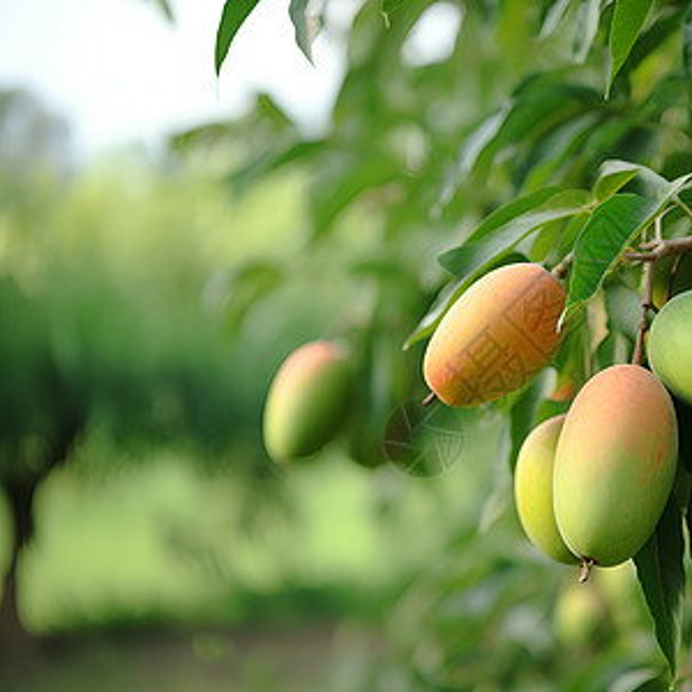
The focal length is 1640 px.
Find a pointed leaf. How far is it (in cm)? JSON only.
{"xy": [665, 580], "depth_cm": 95.0}
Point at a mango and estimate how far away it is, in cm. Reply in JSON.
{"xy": [614, 464], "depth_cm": 88.4}
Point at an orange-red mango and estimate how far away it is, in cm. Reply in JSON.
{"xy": [497, 335], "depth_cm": 93.3}
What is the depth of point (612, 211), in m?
0.897
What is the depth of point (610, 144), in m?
1.246
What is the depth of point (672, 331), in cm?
91.5
